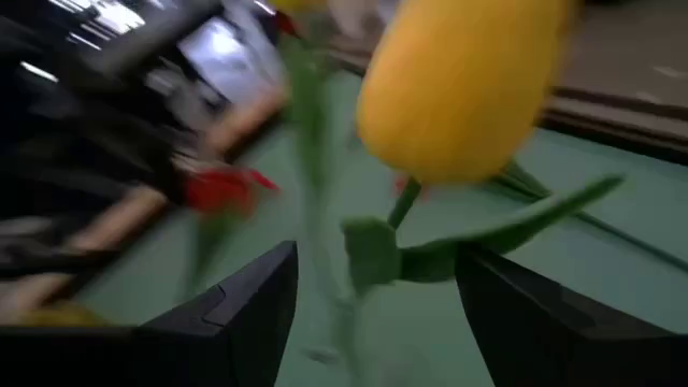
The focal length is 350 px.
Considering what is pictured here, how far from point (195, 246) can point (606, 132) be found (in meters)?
0.517

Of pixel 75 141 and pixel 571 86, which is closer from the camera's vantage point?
pixel 75 141

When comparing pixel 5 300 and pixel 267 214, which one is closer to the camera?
pixel 267 214

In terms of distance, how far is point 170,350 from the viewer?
4.2 cm

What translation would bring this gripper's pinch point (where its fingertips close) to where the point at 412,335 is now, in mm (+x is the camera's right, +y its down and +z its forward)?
(47, 107, 201)

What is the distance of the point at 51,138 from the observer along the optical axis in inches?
10.18

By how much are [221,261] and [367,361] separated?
0.245 m

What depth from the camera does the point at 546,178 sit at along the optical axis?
0.358 m

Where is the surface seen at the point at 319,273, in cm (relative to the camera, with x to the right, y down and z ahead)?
(-3.1, 8.8, 39.2)

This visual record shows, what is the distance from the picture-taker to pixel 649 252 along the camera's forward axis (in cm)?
28.1

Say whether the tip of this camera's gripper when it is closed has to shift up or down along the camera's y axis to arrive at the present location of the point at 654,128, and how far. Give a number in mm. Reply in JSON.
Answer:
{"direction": "up", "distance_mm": 83}

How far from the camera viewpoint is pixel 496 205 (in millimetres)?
361

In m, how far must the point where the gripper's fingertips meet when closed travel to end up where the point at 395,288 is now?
0.249

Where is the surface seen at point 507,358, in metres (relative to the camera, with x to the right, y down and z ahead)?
(0.036, 0.037, 0.079)

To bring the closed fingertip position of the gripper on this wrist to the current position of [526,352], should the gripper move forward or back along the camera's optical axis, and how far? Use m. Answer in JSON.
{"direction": "back", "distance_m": 0.037}

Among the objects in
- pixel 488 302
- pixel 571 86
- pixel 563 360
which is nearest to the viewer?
pixel 563 360

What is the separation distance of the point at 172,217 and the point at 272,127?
0.740 ft

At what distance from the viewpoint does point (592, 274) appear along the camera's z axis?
0.286 m

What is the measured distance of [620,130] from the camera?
351 mm

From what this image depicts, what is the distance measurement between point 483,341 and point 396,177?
357 mm

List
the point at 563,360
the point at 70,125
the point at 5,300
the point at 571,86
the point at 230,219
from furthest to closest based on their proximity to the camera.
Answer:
the point at 5,300
the point at 230,219
the point at 571,86
the point at 70,125
the point at 563,360

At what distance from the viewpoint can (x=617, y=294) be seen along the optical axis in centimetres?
27.1

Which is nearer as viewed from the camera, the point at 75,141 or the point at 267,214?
the point at 75,141

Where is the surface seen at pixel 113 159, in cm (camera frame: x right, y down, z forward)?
(-17.9, -2.7, 26.5)

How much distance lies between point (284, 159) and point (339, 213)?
0.546 feet

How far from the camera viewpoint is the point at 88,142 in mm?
265

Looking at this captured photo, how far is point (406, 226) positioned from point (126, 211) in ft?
1.701
